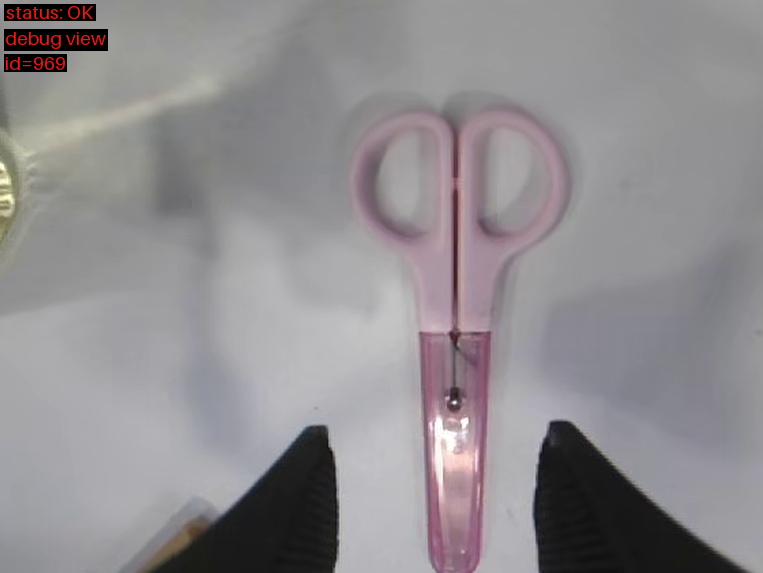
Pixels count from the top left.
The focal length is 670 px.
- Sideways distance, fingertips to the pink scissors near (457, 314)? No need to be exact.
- Estimate: 7 millimeters to the right.
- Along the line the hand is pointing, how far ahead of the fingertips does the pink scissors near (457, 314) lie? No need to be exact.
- About 56 millimeters, forward only.
